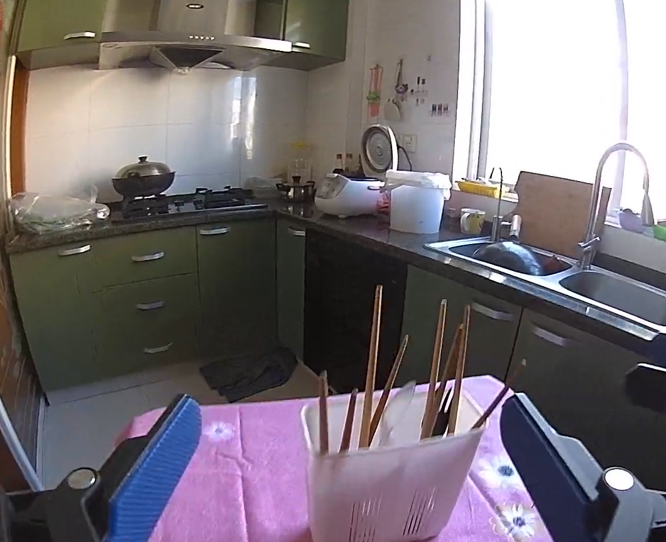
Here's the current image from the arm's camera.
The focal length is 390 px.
the surface at (534, 390) depth estimate: 0.81m
the surface at (213, 209)–the surface at (38, 259) distance: 0.83m
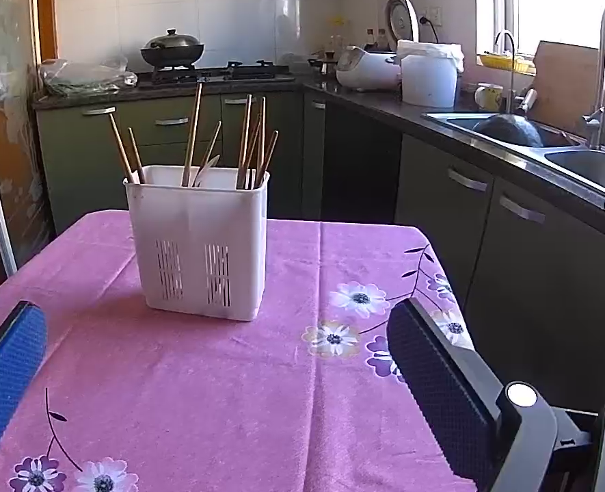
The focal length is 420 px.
the surface at (253, 5) depth estimate: 2.13m
the surface at (79, 318)–the surface at (47, 319) distance: 0.04m
